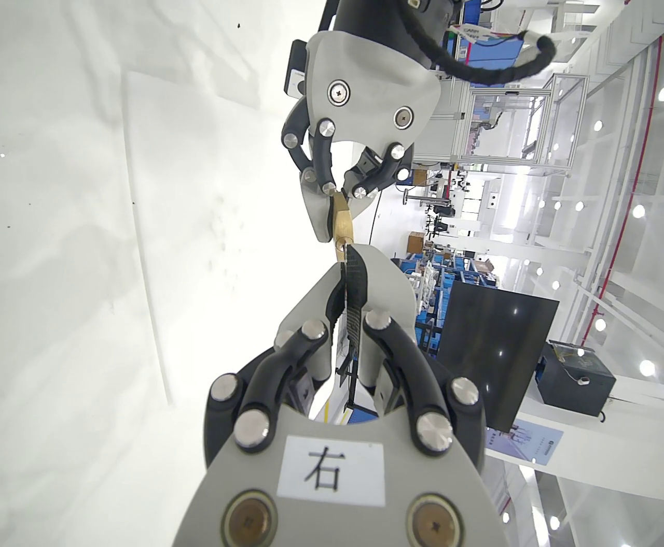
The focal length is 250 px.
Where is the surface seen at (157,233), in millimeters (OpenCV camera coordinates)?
(-157, -24, 203)

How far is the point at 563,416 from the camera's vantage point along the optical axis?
265.0 centimetres

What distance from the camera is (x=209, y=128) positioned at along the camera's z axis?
226 millimetres

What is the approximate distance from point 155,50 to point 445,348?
2.447 metres

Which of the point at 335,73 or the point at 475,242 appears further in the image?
the point at 475,242

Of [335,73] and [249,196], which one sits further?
[249,196]

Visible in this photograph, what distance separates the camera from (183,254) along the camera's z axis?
0.748 feet

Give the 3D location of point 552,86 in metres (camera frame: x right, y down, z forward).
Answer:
(2.183, -1.797, 2.353)

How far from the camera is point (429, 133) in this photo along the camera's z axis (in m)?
2.974

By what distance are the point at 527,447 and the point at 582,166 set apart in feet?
19.373

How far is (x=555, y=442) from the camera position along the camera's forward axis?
273.1cm

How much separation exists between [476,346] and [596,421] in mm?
2223

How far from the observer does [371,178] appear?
18.5 centimetres

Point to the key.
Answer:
[340, 254]

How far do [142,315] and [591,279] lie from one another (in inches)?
282.59

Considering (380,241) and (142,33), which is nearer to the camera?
(142,33)

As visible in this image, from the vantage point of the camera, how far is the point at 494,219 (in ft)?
20.320

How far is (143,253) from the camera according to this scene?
19.7 cm
